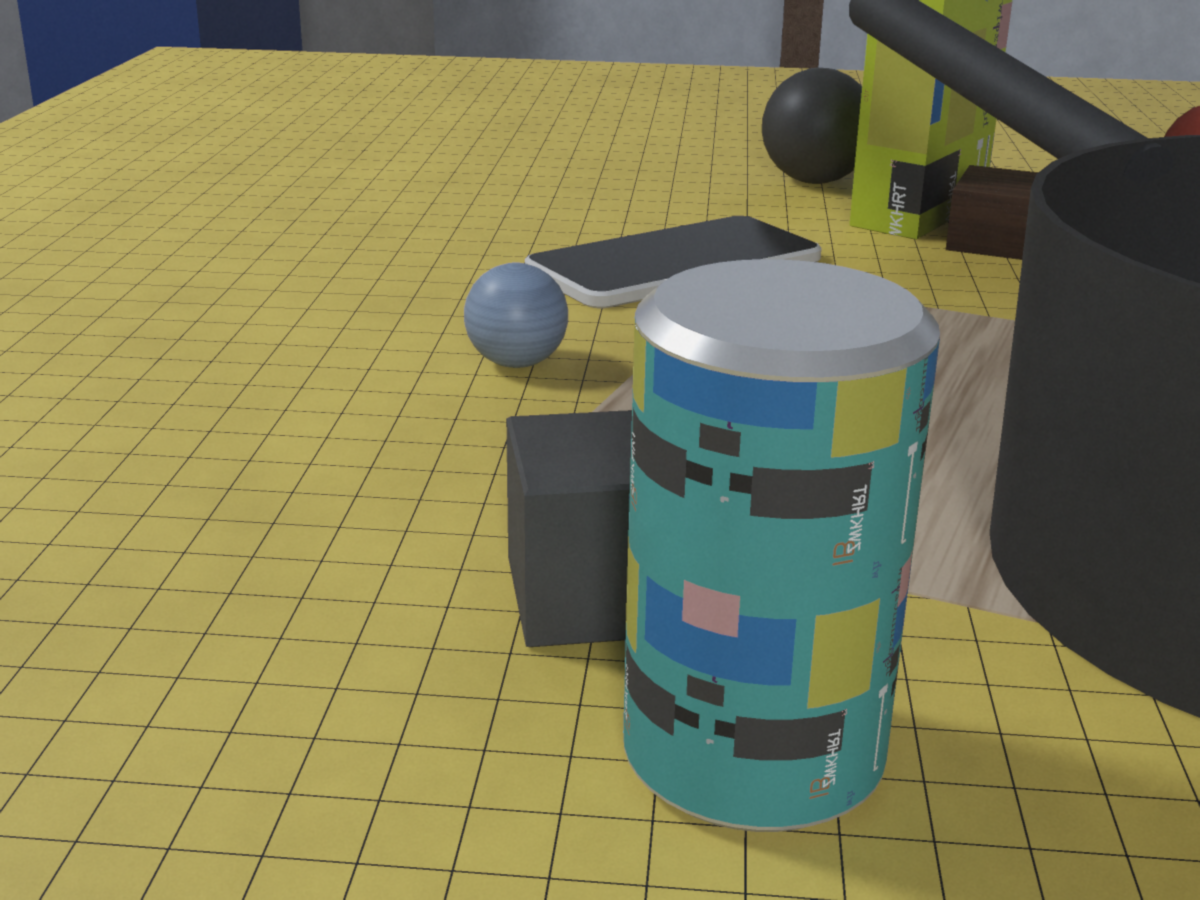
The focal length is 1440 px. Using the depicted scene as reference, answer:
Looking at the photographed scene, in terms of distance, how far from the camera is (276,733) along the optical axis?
0.371 m

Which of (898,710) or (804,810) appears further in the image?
(898,710)

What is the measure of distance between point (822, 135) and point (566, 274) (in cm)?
22.2

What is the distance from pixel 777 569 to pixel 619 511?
9.5 centimetres

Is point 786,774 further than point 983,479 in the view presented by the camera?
No

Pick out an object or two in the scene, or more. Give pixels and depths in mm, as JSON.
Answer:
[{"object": "can", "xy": [771, 535], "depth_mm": 301}]

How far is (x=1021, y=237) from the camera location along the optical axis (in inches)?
28.71

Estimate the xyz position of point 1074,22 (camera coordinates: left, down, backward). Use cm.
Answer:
(-91.8, -82.7, -278.7)

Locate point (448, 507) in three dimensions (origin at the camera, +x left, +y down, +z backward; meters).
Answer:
(0.051, 0.019, -0.484)

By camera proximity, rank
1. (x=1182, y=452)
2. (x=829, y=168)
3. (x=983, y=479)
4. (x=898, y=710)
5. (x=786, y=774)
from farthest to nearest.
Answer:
1. (x=829, y=168)
2. (x=983, y=479)
3. (x=898, y=710)
4. (x=1182, y=452)
5. (x=786, y=774)

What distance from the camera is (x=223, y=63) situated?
1.161 meters

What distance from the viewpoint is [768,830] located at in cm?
33.6

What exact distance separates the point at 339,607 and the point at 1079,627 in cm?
21.3

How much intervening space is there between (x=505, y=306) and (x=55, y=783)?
274mm

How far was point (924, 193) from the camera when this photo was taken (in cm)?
75.3

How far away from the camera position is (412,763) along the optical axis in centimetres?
36.1

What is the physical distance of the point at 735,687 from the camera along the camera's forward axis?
319mm

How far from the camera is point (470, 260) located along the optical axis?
0.720 meters
